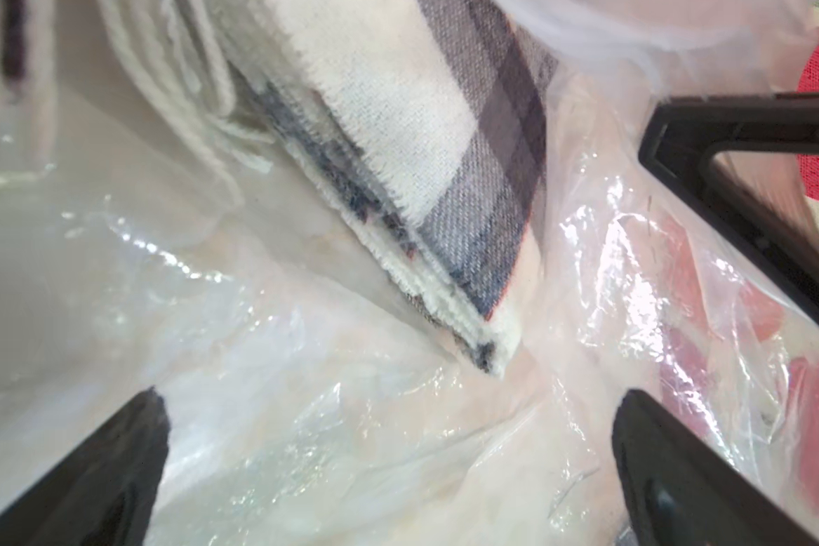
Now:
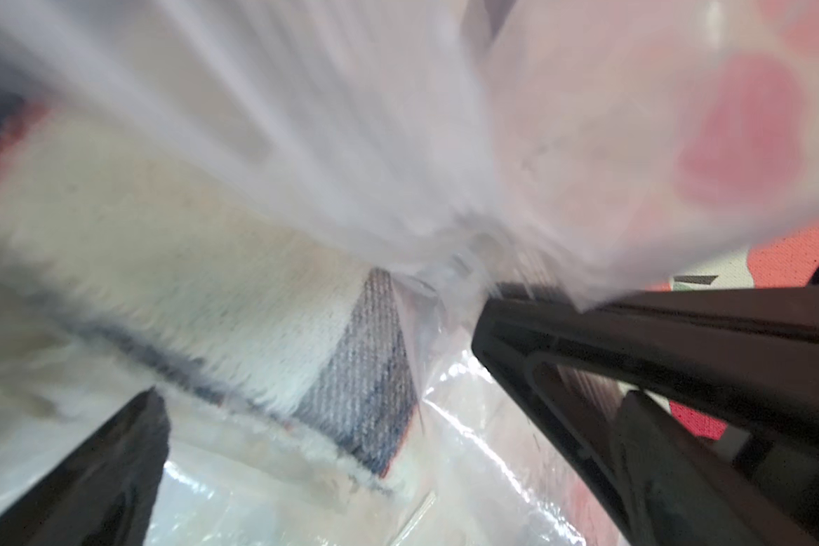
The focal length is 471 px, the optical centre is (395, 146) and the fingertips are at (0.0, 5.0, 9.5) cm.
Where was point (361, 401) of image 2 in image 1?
[483, 221]
